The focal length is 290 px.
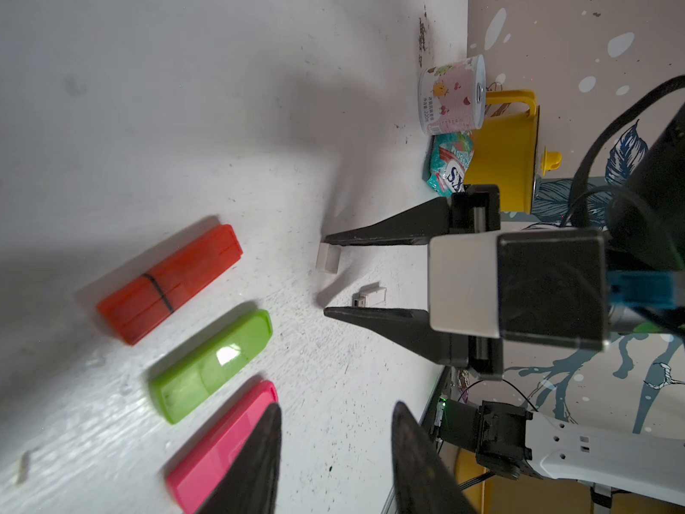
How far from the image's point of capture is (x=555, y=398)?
70.1 centimetres

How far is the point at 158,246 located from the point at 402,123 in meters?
0.273

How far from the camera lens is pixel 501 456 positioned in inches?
16.53

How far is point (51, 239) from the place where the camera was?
0.082 m

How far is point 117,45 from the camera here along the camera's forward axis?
9.1 centimetres

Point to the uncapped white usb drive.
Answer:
[369,296]

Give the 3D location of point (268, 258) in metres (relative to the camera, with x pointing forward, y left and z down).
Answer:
(0.156, 0.040, 0.001)

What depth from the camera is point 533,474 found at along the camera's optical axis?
1.347ft

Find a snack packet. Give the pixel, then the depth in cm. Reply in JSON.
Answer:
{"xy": [449, 167], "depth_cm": 38.4}

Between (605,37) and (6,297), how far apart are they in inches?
30.32

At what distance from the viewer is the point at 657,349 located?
1.859 feet

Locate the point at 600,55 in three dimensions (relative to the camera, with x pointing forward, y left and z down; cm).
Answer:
(50.1, -44.4, -32.6)

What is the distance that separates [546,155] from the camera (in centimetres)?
49.6

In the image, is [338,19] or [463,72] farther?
[463,72]

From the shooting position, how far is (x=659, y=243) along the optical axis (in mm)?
132

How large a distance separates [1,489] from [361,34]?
288 millimetres

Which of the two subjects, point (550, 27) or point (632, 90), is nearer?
point (632, 90)

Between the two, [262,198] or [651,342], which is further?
[651,342]

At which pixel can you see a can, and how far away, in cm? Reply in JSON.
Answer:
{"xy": [454, 95], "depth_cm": 32.4}

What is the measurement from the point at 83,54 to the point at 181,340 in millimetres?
97

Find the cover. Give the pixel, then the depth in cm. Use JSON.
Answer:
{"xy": [329, 259], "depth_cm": 19.6}
